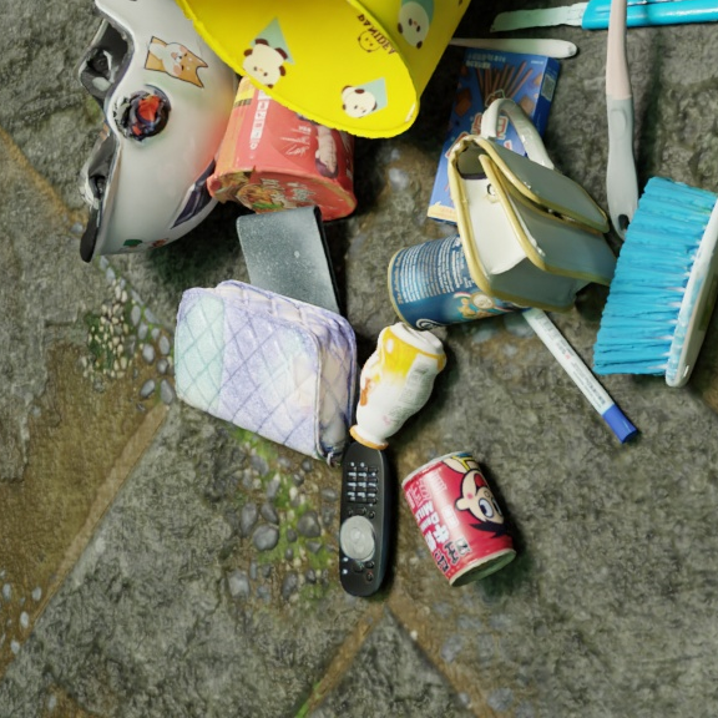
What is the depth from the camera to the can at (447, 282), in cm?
96.3
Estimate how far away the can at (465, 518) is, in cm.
94.3
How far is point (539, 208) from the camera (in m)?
0.860
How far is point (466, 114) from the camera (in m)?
0.986
